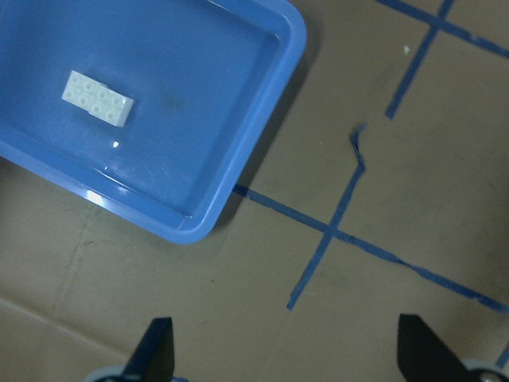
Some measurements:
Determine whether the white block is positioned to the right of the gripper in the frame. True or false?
false

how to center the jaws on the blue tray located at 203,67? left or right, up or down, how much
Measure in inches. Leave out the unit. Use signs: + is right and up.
[-2.7, 6.6]

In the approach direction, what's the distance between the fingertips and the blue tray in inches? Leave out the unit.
9.6

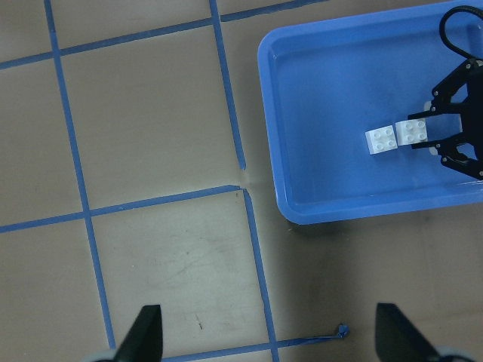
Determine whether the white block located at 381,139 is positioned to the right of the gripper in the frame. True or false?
true

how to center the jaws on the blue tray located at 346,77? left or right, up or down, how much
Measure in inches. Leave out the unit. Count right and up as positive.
[5.2, 6.7]

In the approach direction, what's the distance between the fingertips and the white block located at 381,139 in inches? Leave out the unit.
12.7

